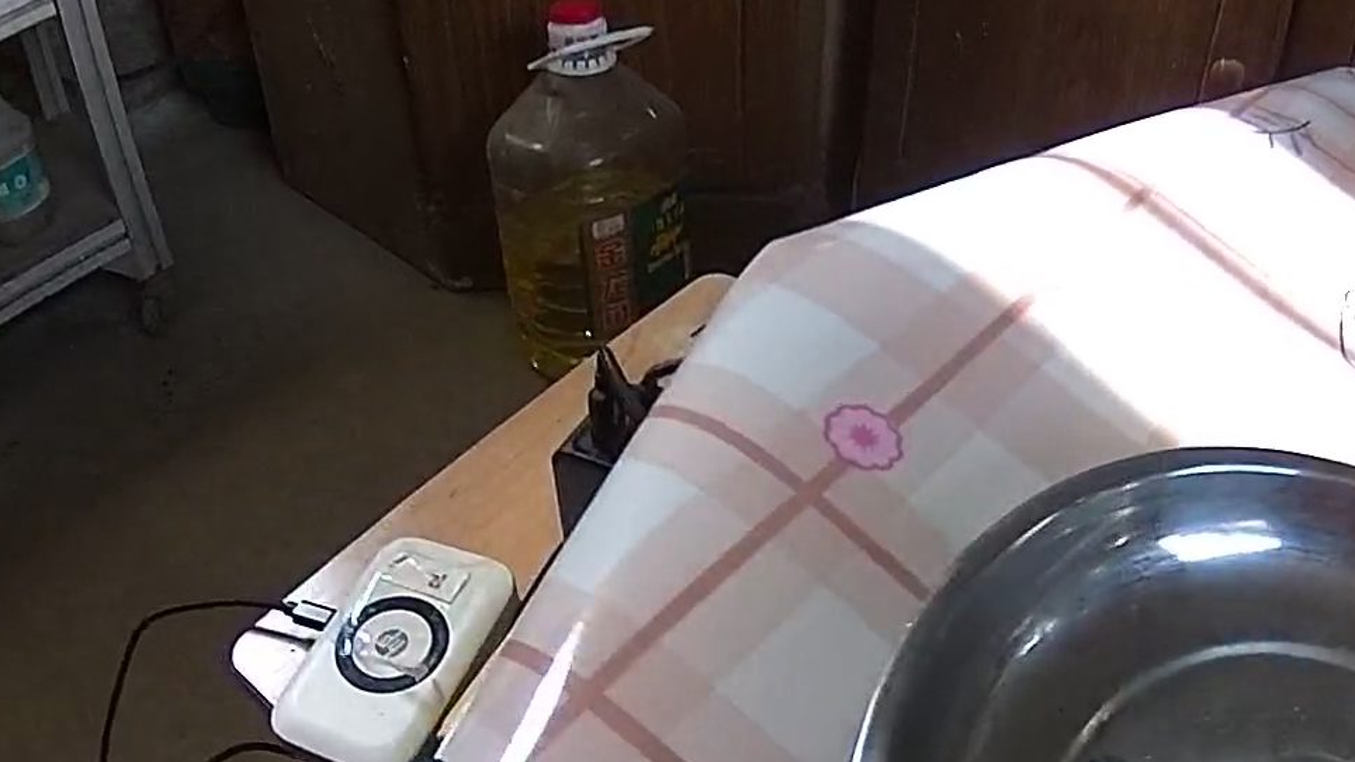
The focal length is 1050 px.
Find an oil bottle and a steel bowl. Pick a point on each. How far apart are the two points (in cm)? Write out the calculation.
Oil bottle: pixel (582, 153), depth ≈ 82.2 cm
Steel bowl: pixel (1278, 636), depth ≈ 22.8 cm
Gap across the image ≈ 43.7 cm
Depth gap = 82.2 - 22.8 = 59.4 cm
Distance = √(gap across the image² + depth gap²) = √(43.7² + 59.4²) = 73.7 cm
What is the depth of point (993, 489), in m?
0.24
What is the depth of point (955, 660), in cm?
19.8
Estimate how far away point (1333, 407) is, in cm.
29.2
